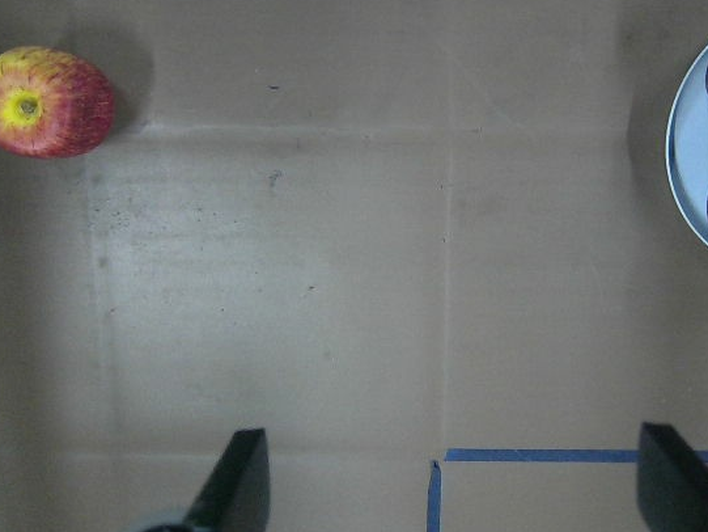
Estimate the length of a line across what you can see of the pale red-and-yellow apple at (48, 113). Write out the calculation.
True size ~ 6.4 cm
Edge pixels: (48, 49), (48, 157)
Apparent size = 157 - 49 = 108 px
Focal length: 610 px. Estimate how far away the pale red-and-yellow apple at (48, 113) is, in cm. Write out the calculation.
Distance from the camera = focal length * true size / apparent size = 610 * 6.4 / 108 = 36.1 cm
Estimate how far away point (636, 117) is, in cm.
40.8
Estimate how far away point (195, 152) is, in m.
0.413
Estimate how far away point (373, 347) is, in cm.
43.6
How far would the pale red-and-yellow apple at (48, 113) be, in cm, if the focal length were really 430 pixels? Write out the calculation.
Distance from the camera = focal length * true size / apparent size = 430 * 6.4 / 108 = 25.5 cm
